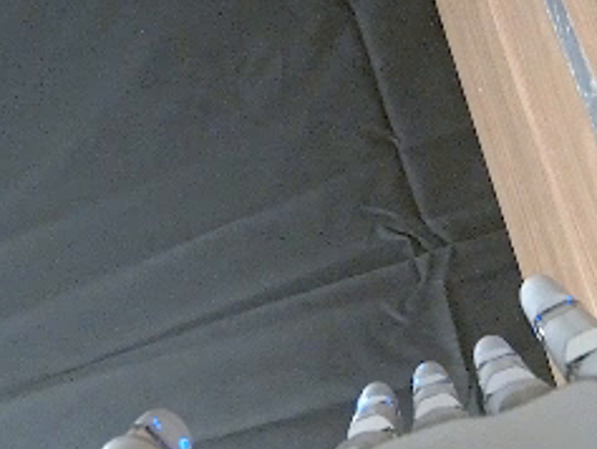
Input: black curtain visible? Return a boolean.
Output: True
Input: How far do you reckon the surface at (331,129) is from the surface at (452,296)?
Output: Around 0.211 meters.
